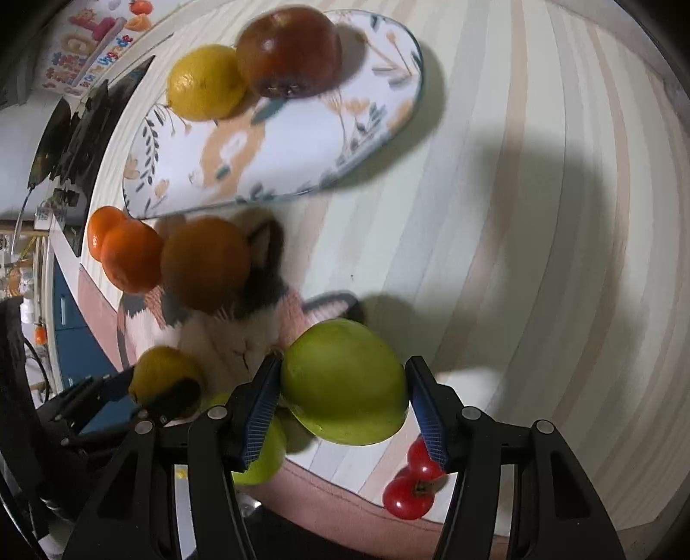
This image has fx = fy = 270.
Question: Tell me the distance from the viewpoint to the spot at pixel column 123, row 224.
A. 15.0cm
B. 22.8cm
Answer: A

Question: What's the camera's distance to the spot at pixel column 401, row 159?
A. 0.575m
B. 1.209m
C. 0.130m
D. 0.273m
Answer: C

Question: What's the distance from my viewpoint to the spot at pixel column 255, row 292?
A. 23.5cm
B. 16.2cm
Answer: B

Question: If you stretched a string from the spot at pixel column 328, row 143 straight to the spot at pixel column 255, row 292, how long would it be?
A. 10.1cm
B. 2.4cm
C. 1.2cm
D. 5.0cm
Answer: A

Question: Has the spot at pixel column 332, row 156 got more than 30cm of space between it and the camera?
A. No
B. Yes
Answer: A

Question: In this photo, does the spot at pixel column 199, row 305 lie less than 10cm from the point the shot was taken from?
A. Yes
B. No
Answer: B

